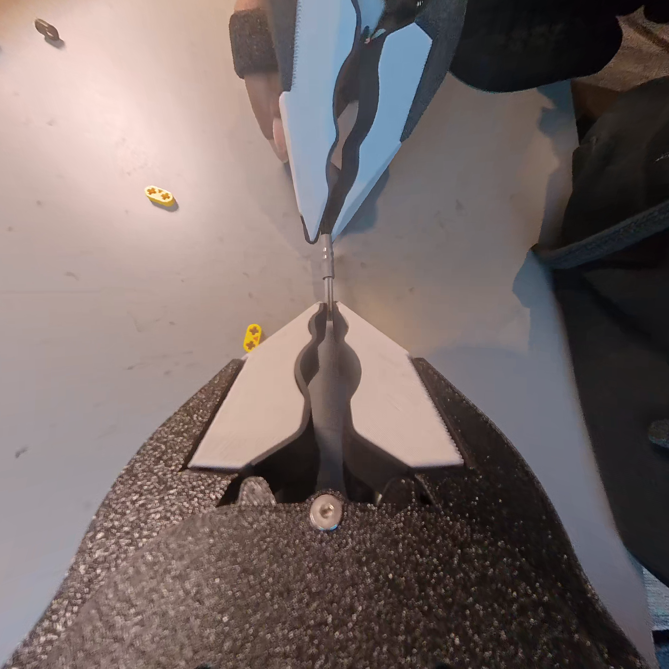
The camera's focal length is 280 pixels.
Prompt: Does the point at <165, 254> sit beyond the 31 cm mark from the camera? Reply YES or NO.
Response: NO

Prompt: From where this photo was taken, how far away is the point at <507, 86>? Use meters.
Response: Around 0.223 m.

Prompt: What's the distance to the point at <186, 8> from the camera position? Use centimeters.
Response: 20.0 cm.

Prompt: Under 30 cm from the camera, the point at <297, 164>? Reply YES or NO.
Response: YES

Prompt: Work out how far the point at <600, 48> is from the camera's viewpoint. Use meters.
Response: It's about 0.234 m away.

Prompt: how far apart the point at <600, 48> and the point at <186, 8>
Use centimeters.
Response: Roughly 32.9 cm.

